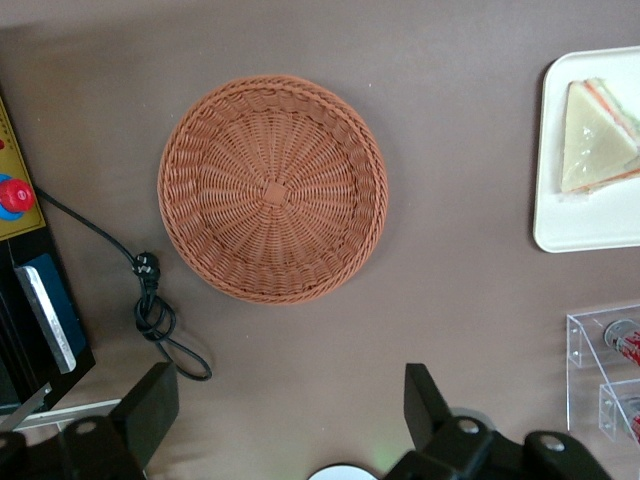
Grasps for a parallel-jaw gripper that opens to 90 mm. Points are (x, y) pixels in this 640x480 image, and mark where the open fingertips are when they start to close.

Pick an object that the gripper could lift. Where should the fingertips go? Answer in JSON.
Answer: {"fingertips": [[133, 301], [179, 331]]}

